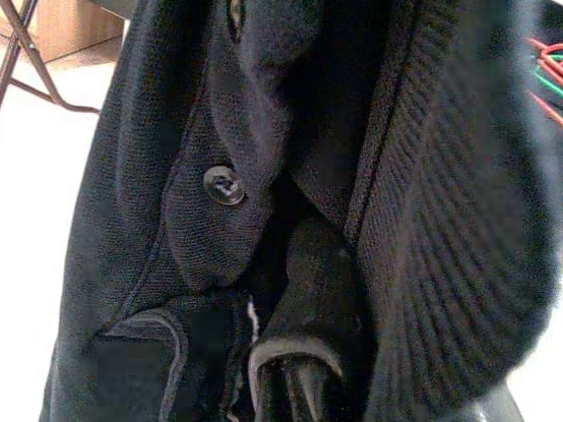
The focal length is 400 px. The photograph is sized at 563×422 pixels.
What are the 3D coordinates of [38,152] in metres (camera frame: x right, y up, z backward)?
(-0.575, 0.138, -0.948)

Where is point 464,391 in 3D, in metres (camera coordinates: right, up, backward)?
(0.030, -0.030, -0.067)

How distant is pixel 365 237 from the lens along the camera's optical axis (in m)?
0.075

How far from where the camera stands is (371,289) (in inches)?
2.76

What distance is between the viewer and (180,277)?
108 millimetres

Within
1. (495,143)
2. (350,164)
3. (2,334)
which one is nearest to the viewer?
(495,143)

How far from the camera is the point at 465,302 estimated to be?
0.208 ft

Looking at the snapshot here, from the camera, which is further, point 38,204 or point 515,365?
point 38,204

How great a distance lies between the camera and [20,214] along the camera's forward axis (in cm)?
84.4

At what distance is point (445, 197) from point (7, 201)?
0.994 metres

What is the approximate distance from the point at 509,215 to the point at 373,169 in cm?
2.6

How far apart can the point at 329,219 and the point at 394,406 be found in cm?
3.6

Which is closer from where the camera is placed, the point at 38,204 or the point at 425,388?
the point at 425,388

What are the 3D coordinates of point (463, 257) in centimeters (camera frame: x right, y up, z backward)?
(2.9, -0.7, -6.3)

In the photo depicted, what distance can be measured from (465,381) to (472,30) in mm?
56

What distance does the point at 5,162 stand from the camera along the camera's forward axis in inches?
35.49

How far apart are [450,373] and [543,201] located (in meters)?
0.035

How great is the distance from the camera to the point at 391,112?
7.0cm

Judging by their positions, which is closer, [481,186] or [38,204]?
[481,186]

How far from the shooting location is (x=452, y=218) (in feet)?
0.211

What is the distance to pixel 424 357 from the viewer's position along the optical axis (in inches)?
2.76

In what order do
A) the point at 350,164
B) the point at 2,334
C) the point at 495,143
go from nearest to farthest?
1. the point at 495,143
2. the point at 350,164
3. the point at 2,334

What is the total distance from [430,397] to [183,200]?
0.066 metres
